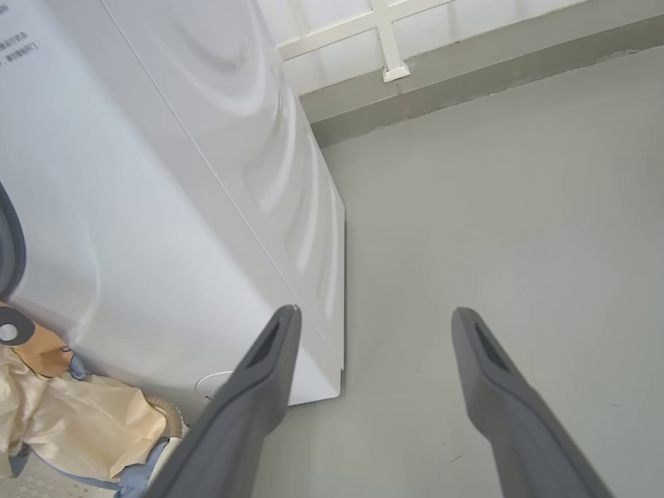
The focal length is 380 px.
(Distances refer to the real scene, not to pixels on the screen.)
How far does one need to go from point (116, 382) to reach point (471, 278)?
0.46m

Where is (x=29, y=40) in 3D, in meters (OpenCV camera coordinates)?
(-0.161, -0.111, 0.213)

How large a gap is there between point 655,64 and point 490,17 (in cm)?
44.3

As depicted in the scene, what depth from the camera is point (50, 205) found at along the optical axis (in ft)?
0.98

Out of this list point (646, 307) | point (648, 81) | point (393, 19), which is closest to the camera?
point (646, 307)

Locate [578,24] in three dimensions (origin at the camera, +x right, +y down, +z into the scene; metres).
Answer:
(0.595, -0.544, 0.872)

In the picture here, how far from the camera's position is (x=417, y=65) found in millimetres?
1025

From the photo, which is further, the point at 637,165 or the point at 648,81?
the point at 648,81

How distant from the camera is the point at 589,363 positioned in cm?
40.0

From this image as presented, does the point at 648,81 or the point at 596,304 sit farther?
the point at 648,81

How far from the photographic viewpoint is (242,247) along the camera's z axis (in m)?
0.33

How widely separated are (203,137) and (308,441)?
366 mm

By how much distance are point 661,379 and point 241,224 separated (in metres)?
0.44

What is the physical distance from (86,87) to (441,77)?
867 millimetres

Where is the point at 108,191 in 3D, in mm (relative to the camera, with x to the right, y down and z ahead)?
(-152, -39, 275)

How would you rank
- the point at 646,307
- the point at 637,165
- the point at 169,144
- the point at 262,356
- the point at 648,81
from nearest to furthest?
the point at 262,356 < the point at 169,144 < the point at 646,307 < the point at 637,165 < the point at 648,81

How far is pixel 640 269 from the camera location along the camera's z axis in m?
0.45

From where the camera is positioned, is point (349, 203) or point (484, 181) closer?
point (484, 181)

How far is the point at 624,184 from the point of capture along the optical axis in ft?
1.83

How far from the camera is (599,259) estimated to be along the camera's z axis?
48.4 cm

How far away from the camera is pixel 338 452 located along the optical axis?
44.5 centimetres

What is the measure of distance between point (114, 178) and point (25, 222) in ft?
0.38

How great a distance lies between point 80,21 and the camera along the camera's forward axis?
22.2 centimetres
